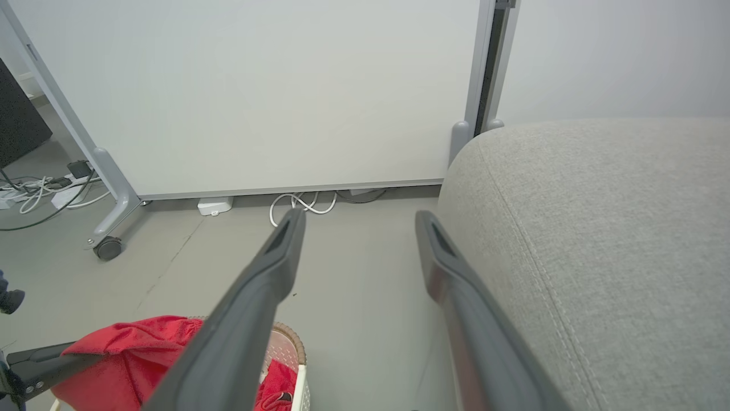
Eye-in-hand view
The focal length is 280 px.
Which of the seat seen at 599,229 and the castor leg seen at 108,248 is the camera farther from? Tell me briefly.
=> That would be the castor leg.
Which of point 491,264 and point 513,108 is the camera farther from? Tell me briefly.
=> That would be point 513,108.
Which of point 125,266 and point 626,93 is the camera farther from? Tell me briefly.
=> That would be point 125,266.
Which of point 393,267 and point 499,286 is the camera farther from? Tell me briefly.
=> That would be point 393,267.
